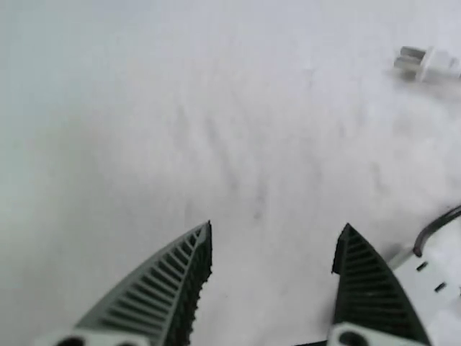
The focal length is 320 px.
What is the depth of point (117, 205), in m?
0.211
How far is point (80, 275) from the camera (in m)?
0.199
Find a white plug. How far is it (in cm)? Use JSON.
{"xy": [433, 64], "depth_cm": 20.1}
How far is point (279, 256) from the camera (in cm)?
19.0
